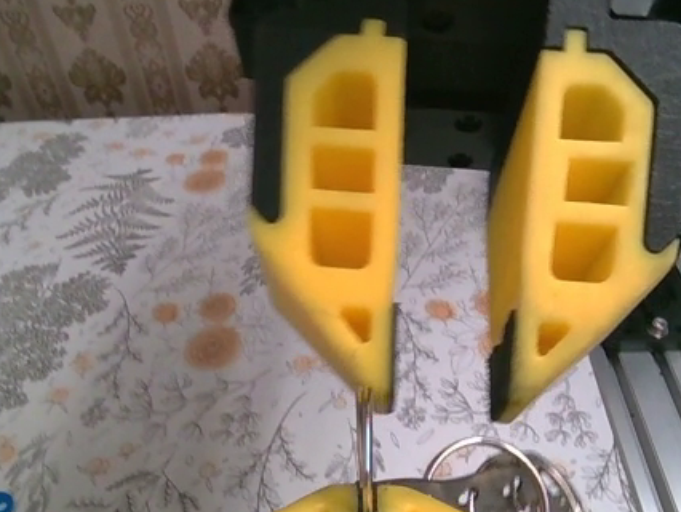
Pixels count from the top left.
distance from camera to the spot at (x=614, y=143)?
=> Depth: 0.104 metres.
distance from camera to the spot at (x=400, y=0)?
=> Depth: 0.115 metres.
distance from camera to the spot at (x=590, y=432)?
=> Depth: 0.359 metres.
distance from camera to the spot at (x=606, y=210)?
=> Depth: 0.103 metres.
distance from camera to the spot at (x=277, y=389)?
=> Depth: 0.402 metres.
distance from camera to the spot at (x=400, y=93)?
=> Depth: 0.108 metres.
